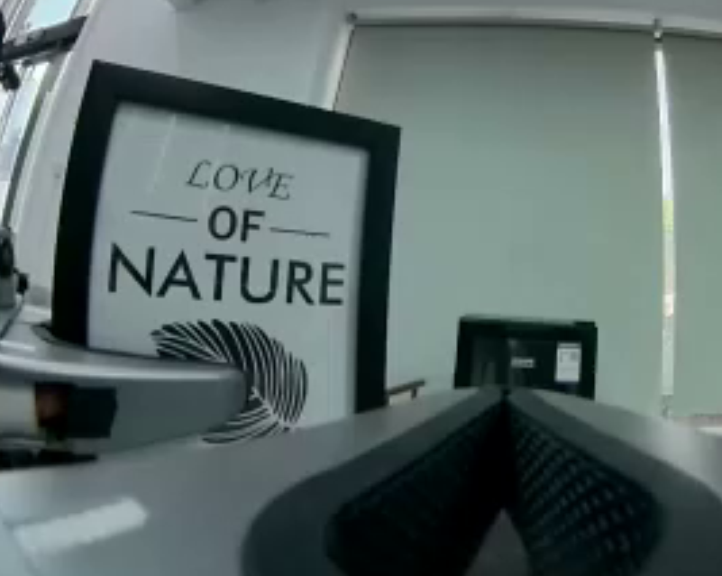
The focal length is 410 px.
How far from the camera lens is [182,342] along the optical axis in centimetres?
19.7

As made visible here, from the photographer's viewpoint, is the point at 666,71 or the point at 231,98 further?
the point at 666,71

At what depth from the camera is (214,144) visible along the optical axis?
0.624 ft

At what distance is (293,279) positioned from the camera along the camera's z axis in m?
0.212

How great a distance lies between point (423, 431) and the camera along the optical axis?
92 mm

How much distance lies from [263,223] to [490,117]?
5.969 feet

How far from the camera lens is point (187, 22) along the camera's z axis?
7.603 ft

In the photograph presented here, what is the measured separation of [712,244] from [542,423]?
6.283ft

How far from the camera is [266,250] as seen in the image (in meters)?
0.205

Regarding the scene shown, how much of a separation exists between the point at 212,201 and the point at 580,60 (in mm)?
2028

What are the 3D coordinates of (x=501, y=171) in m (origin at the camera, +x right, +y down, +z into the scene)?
(0.616, -0.516, 1.708)

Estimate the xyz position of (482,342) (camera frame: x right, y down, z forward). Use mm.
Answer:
(313, 152, 1071)

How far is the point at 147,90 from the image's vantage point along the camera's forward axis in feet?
0.584

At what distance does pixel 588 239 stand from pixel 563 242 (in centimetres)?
11.0

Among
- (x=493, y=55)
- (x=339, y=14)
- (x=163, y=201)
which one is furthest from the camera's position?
(x=339, y=14)

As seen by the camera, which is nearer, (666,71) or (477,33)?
(666,71)

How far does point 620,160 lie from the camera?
1.490 meters

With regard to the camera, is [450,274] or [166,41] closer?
[450,274]

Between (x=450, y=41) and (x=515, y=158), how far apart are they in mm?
746

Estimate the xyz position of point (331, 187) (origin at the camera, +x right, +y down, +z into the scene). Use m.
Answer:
(-0.016, -0.050, 0.211)

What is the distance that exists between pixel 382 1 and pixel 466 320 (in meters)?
1.762

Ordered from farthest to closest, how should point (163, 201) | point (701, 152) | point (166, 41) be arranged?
point (166, 41) → point (701, 152) → point (163, 201)

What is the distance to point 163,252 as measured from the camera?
190 mm
